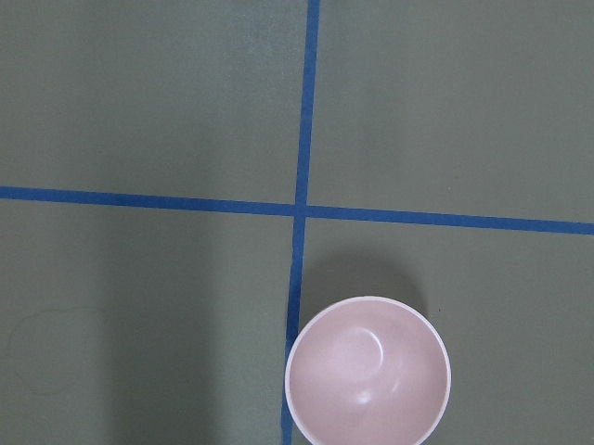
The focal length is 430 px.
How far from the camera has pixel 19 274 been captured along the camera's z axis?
13.58 inches

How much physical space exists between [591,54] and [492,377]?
299 millimetres

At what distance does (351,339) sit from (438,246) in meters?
0.110

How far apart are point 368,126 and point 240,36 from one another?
0.130m

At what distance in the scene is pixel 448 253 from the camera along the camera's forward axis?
37.0 centimetres

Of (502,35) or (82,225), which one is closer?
(82,225)

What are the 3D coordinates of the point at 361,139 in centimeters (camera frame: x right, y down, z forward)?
(5.5, -6.9, 36.3)

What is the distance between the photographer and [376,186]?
36.5 cm

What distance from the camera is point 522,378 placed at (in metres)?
0.376

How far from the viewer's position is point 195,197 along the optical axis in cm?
35.4

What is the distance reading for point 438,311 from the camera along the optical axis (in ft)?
1.220

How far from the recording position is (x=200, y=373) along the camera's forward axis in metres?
0.356

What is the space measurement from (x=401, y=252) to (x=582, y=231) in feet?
0.538

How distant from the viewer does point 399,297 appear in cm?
37.0

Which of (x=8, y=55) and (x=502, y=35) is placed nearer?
(x=8, y=55)

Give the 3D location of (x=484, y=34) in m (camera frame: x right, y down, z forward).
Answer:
(0.162, -0.161, 0.370)

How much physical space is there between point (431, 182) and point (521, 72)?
0.125 m

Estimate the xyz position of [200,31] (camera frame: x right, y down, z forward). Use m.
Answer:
(-0.080, -0.156, 0.353)

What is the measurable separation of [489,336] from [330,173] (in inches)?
7.82

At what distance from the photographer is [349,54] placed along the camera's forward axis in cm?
36.2

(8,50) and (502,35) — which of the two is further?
(502,35)
